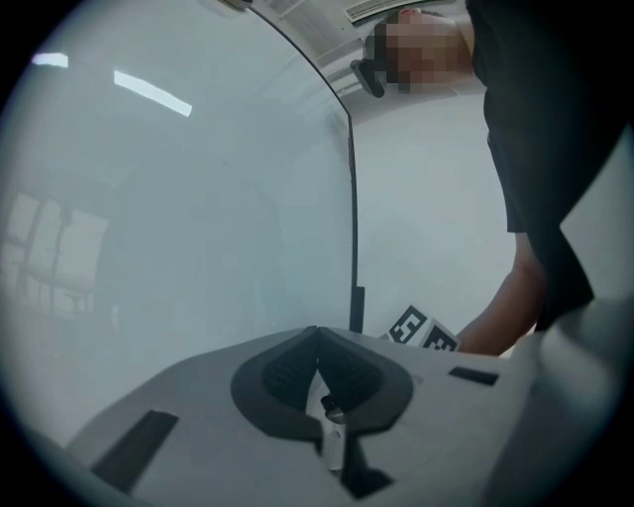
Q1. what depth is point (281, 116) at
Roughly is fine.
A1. Roughly 0.17 meters.

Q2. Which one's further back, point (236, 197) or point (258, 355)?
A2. Point (236, 197), it's more distant.

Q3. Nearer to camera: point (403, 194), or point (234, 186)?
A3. I'd say point (234, 186).

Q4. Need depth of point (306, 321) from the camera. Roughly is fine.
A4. Depth: 0.18 meters.

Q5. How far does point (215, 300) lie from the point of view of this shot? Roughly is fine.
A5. It's roughly 0.10 meters from the lens.

